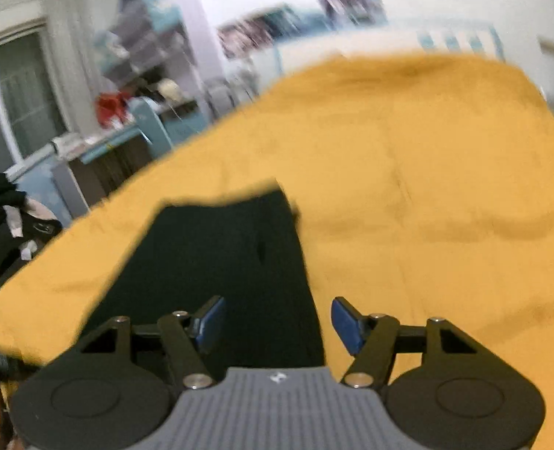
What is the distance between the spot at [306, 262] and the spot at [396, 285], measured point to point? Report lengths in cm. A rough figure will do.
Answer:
approx. 11 centimetres
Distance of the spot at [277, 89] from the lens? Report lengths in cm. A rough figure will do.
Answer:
approx. 153 centimetres
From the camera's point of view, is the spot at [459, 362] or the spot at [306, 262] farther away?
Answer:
the spot at [306, 262]
